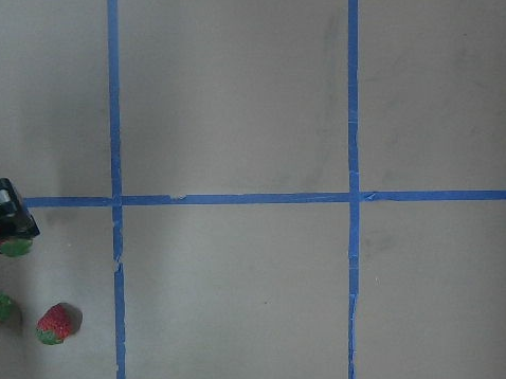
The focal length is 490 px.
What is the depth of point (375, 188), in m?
0.508
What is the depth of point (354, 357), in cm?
52.0
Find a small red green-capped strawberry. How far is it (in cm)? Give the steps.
Location: (53, 327)
Edges: (44, 315), (66, 337)
Size in pixels = √((66 − 44)² + (337 − 315)²) = 31 px
Physical size ≈ 3.0 cm
Distance = focal length × physical size ÷ size in pixels = 490 × 3.0 ÷ 31 = 47.4 cm
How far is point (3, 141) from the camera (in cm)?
49.7
